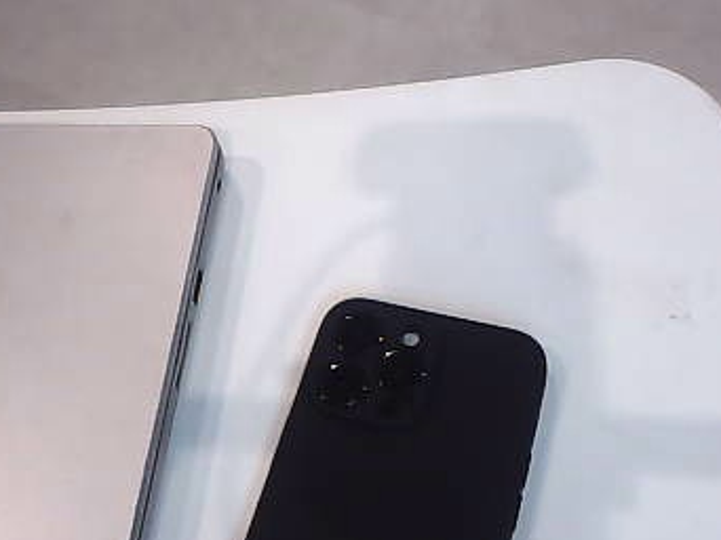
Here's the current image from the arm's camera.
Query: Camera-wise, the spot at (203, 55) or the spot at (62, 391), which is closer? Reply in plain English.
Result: The spot at (203, 55) and the spot at (62, 391) differ in depth, and the closer of them is the spot at (62, 391).
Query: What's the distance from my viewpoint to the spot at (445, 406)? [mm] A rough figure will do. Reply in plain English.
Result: In this image, the depth of the spot at (445, 406) is roughly 317 mm.
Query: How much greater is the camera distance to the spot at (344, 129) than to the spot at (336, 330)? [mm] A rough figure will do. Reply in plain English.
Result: The spot at (344, 129) sits deeper in the scene than the spot at (336, 330), by 53 mm.
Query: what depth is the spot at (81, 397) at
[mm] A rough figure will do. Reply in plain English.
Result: The camera is separated from the spot at (81, 397) by 327 mm.
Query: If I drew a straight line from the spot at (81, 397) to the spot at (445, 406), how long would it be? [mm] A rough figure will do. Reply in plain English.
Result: The real-world distance between the spot at (81, 397) and the spot at (445, 406) is approximately 124 mm.
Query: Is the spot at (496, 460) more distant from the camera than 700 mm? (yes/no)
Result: No.
